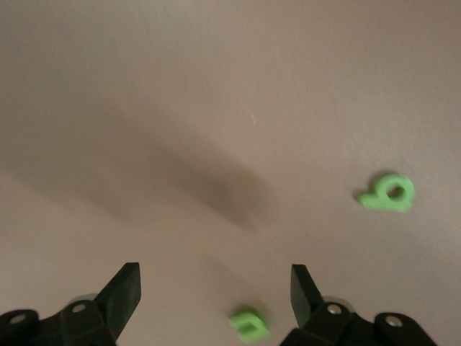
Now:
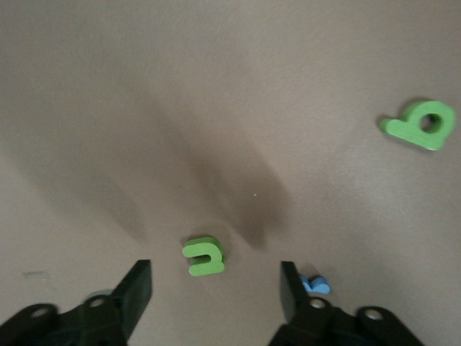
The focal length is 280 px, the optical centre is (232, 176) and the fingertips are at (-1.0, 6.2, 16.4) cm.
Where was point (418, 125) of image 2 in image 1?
[385, 194]
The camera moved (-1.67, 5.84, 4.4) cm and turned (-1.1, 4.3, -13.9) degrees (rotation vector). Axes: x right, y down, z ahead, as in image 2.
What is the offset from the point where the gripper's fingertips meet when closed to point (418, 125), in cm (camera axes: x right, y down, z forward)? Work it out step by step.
Same point in image 1: (385, 194)
Lens distortion: small
With the camera's turn undone = (385, 194) rotated by (1.1, -4.3, 13.9) degrees = (351, 220)
Disparity in y = 220 - 125 = 95 px
Pixels from centre = 220 - 176 = 44 px
Depth = (focal length * move down - pixels from centre * move ahead) / disparity = (280 * 5.84 - 44 * 4.4) / 95 = (1635.2 - 193.6) / 95 = 1441.6 / 95 = 15.2 cm
Right of the camera = (x - centre x) * depth / focal length = (418 - 232) * 15.2 / 280 = 10.1 cm
Down from the camera = (y - centre y) * depth / focal length = (125 - 176) * 15.2 / 280 = -2.8 cm
Offset = (right, down, depth) - fingertips = (10.1, -2.8, 15.2) - (-1.0, 6.2, 16.4) = (11.1, -9.0, -1.2) cm
Between the fingers? no
